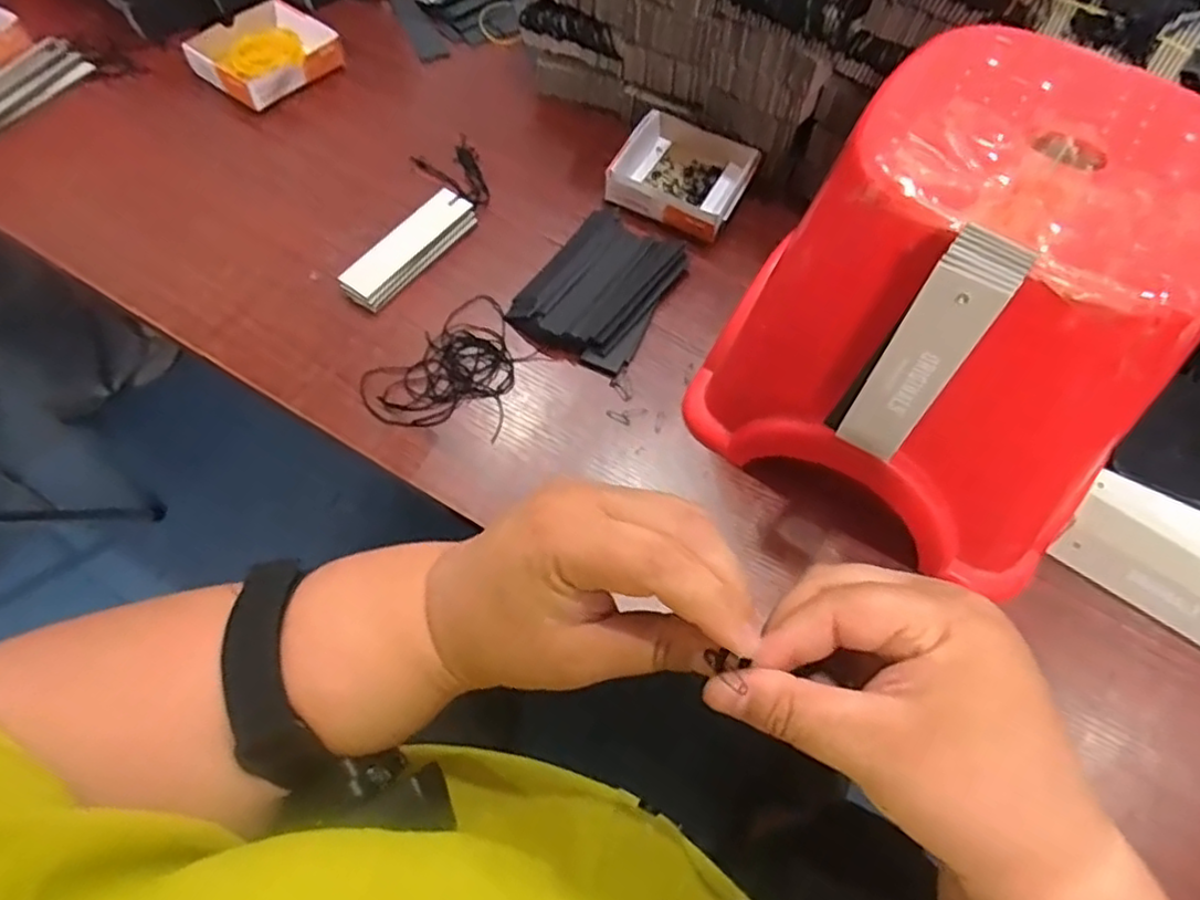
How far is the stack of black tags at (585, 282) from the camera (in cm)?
57.5
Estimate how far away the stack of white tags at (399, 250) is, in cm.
59.4
